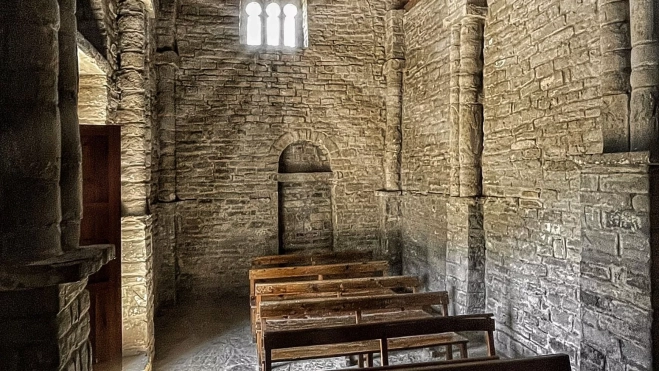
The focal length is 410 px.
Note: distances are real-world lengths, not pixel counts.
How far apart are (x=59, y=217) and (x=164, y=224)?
5412 mm

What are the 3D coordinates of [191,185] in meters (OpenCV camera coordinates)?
(-2.61, 0.00, 7.79)

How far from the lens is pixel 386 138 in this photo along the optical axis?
863 cm

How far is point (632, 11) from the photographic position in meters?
3.25

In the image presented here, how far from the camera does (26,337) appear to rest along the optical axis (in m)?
2.07

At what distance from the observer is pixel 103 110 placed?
4.71 metres

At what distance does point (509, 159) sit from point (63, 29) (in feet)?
16.1

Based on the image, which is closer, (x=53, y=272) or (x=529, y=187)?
(x=53, y=272)

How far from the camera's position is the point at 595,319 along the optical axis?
3.49 metres

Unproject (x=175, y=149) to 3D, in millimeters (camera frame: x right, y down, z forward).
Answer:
(-2878, -673, 7699)

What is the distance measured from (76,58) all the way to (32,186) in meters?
0.83

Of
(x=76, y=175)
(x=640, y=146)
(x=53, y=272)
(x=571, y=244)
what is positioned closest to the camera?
(x=53, y=272)

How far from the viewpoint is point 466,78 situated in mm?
5973

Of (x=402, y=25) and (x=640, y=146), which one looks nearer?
(x=640, y=146)

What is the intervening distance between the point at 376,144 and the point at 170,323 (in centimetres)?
512

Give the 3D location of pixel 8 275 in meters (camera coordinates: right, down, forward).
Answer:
(-1.49, 0.42, 1.92)

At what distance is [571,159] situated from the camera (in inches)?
167

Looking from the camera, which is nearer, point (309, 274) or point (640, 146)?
point (640, 146)

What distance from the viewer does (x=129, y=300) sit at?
197 inches

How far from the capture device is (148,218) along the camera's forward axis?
17.1 feet

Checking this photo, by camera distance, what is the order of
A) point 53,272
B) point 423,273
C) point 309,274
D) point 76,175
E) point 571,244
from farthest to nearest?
point 423,273, point 309,274, point 571,244, point 76,175, point 53,272

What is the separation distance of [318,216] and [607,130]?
5.75 m

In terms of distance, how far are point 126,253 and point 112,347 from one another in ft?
4.28
